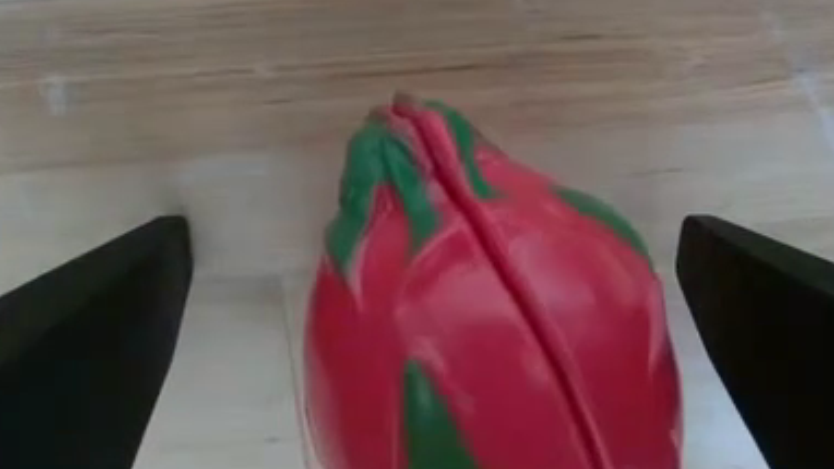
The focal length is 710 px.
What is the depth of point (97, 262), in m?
0.088
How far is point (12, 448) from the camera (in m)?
0.064
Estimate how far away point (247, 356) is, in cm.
11.7
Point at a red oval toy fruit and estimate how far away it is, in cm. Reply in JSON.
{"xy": [492, 378], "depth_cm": 7.2}
